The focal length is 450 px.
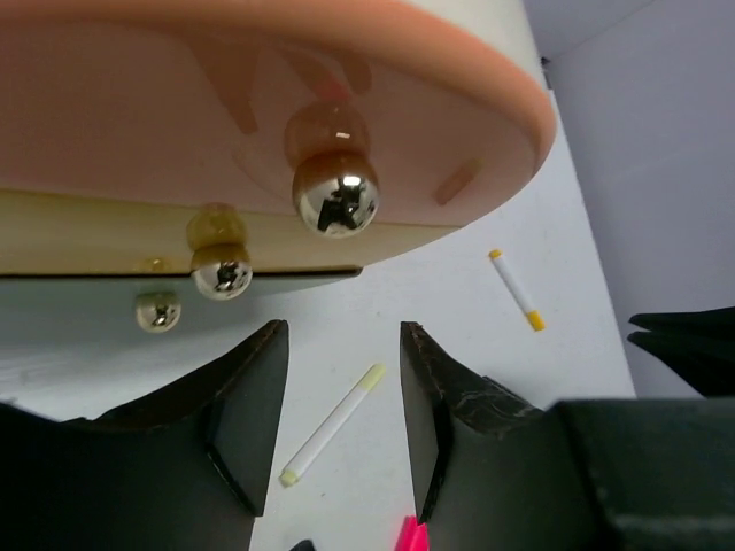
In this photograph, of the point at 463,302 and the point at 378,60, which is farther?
the point at 463,302

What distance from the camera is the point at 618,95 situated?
0.747m

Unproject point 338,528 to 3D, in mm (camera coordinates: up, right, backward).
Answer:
(-185, -15, -333)

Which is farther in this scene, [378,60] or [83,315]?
[83,315]

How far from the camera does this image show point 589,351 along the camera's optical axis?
0.652 meters

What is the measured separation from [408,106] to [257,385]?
0.073 m

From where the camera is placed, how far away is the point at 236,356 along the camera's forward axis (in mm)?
108

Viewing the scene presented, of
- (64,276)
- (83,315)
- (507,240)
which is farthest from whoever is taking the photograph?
(507,240)

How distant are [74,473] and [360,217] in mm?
77

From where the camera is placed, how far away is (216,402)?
0.266ft

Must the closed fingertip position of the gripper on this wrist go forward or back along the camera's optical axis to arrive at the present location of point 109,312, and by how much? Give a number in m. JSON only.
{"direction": "forward", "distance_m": 0.117}

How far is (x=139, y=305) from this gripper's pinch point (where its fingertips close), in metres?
0.126

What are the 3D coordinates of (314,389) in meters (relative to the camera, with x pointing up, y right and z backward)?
(-0.084, -0.034, -0.346)

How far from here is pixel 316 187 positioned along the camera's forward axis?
10.3 centimetres

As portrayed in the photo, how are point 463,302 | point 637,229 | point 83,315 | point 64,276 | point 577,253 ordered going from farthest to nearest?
point 637,229
point 577,253
point 463,302
point 83,315
point 64,276

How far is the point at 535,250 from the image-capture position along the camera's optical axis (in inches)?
24.04

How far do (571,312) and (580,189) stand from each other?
247 millimetres

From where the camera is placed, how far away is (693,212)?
68.4cm

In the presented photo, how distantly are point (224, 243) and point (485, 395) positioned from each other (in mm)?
109

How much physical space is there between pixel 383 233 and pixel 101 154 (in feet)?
0.375

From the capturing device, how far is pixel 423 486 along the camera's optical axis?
0.330 ft

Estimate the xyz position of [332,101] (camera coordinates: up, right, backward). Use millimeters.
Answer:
(32, -5, -82)

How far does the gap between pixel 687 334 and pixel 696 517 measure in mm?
377

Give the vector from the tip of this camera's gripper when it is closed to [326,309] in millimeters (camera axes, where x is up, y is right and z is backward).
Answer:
(-7, -21, -219)

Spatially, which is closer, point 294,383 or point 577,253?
point 294,383

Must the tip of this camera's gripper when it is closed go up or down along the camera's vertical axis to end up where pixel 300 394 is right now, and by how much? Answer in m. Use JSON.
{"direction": "down", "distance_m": 0.069}

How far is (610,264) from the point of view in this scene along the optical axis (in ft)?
2.548
